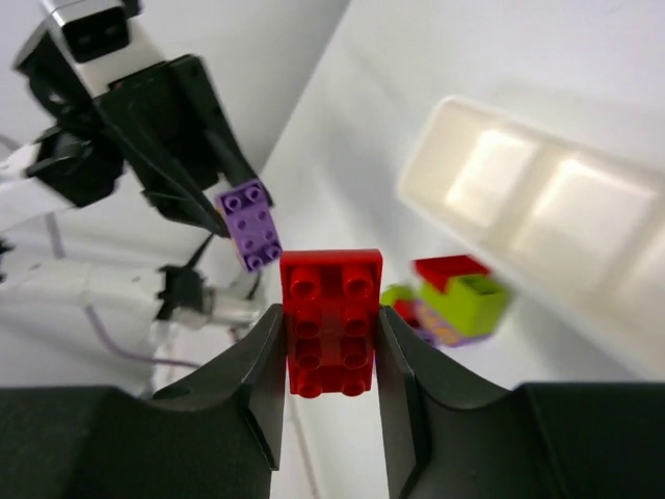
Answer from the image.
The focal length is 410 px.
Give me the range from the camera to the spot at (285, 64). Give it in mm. approx. 782 mm
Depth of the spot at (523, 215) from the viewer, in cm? approx. 32 cm
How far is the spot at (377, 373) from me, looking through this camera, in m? approx. 0.14 m
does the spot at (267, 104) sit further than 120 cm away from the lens no
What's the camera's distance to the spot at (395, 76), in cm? approx. 52 cm
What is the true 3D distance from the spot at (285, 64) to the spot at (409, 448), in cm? approx. 82 cm
